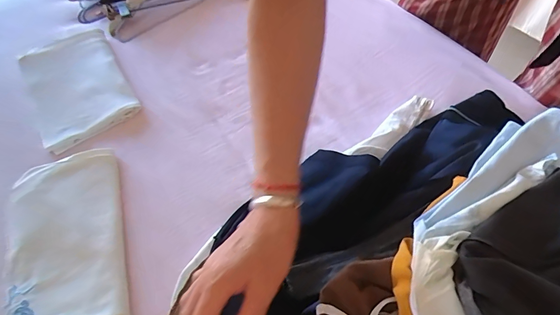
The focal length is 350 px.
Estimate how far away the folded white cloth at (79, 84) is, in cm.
59.6
